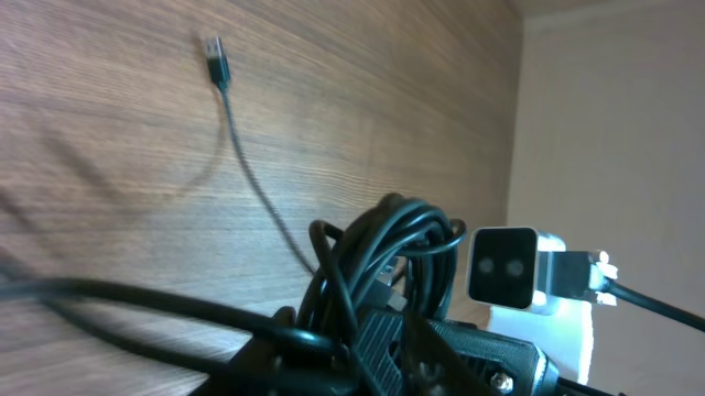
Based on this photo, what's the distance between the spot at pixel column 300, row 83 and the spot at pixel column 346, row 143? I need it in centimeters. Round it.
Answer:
8
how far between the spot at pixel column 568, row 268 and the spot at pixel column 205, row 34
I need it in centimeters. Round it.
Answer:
27
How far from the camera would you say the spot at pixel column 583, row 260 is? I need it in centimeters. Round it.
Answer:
17
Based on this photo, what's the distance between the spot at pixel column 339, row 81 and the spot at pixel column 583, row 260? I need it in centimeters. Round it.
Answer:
27
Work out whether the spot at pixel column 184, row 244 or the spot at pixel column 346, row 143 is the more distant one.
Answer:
spot at pixel column 346, row 143
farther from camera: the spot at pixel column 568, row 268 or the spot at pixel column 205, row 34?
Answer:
spot at pixel column 205, row 34
